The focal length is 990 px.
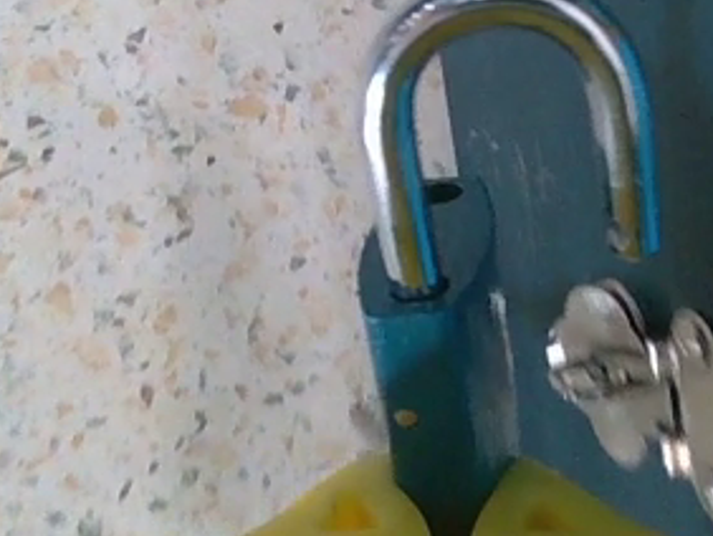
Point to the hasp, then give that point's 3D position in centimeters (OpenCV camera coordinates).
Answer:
(653, 388), at (3.3, 1.3, 11.1)

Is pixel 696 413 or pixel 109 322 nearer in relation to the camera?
pixel 696 413

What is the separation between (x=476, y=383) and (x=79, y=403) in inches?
3.22

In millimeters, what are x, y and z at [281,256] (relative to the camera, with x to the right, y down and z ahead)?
(-11, -2, 153)

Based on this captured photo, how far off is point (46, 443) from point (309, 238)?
4.7cm

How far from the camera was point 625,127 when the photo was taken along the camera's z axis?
7.3cm

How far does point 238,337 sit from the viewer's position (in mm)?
152

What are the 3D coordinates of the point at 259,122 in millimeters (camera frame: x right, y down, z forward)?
(-14, -22, 150)

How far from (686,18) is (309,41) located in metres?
0.07

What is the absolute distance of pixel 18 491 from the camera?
14.5 centimetres

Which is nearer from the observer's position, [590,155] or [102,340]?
[590,155]

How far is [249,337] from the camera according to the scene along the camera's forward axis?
6.00 inches

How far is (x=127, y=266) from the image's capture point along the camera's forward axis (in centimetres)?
14.6

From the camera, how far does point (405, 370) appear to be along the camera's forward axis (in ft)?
0.26

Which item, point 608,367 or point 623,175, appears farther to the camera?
point 608,367

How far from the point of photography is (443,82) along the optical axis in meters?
0.16

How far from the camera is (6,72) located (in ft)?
0.45

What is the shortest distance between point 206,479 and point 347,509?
71mm
